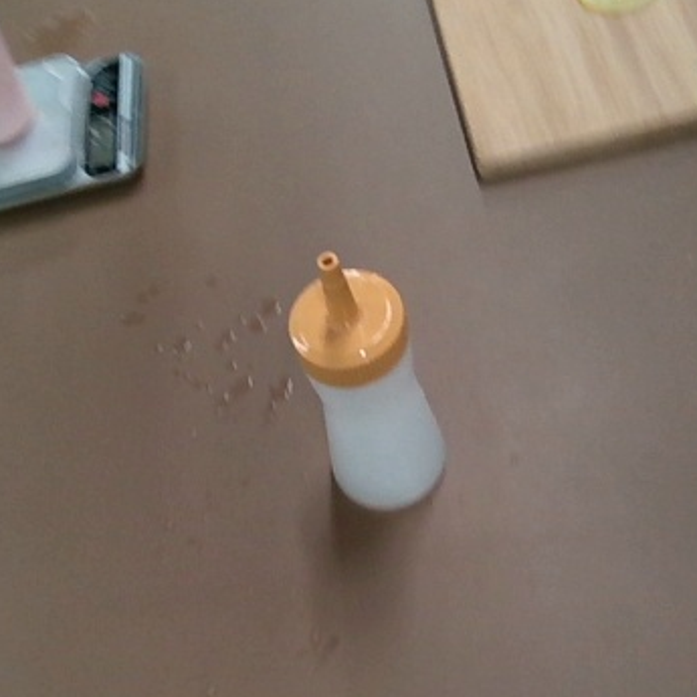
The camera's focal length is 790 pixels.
- Does the width of the ribbed orange cap at pixel (348, 334) exceed 30 mm? Answer yes or no.
= Yes
- Which one is closer up, the scale at pixel (83, 142) or the ribbed orange cap at pixel (348, 334)?
= ribbed orange cap
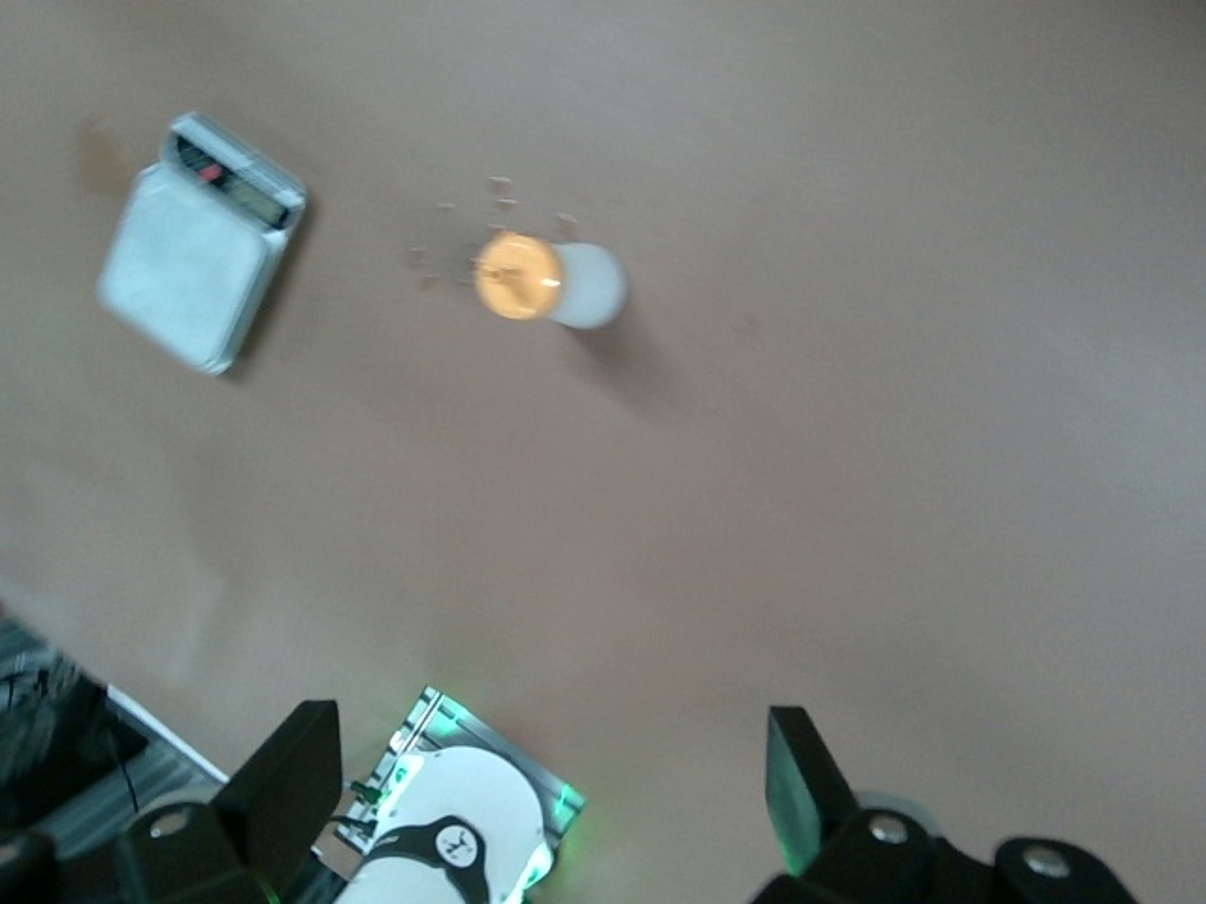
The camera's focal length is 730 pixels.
- Does the width of the scale at pixel (211, 217) exceed 100 mm? Answer yes or no.
= Yes
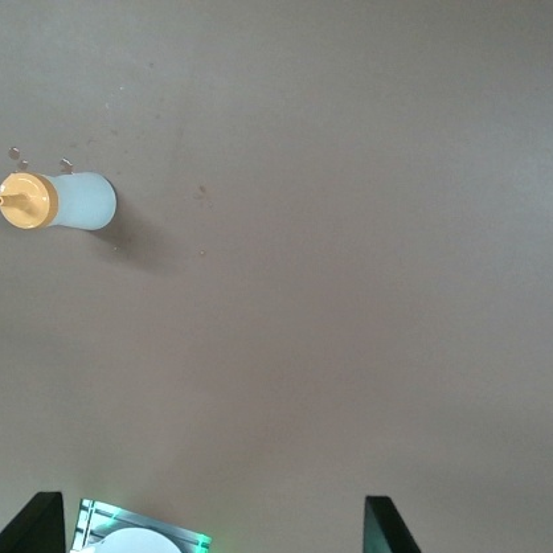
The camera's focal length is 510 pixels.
- Does the width of the orange cap at pixel (27, 199) exceed 28 mm? Answer yes or no.
= Yes
